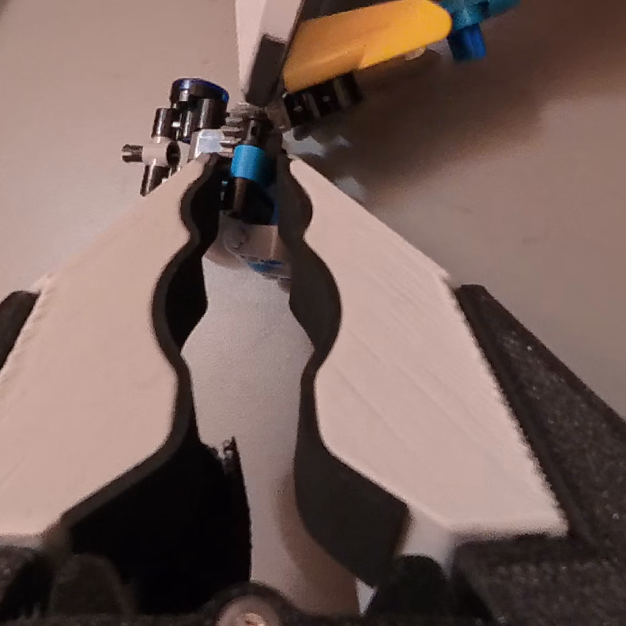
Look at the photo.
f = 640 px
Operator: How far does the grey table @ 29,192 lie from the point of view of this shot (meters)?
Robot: About 0.195 meters.
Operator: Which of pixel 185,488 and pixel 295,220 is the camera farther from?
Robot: Pixel 295,220.
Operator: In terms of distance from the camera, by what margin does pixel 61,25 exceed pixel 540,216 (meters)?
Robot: About 0.044 meters.
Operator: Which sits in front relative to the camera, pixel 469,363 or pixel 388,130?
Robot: Pixel 469,363.
